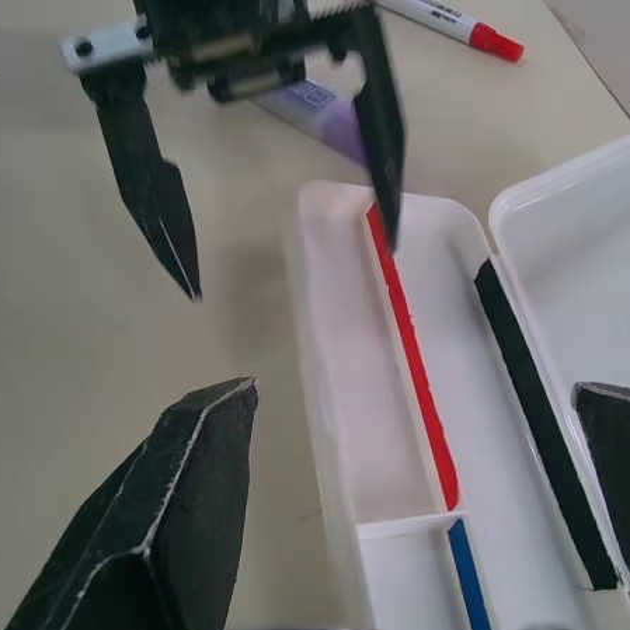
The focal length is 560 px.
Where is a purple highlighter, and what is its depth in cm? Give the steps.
Position in the image: (306, 105)
Edge pixels: (307, 133), (331, 91)
Apparent span = sqrt((331 - 307)**2 + (133 - 91)**2) = 48 px
Real span ~ 2.5 cm
Distance from the camera = focal length * real span / apparent span = 560 * 2.5 / 48 = 29.2 cm
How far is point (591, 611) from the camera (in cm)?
17.3
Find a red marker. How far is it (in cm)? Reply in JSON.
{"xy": [481, 34], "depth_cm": 33.2}
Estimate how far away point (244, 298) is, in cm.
22.8
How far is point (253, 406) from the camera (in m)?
0.097
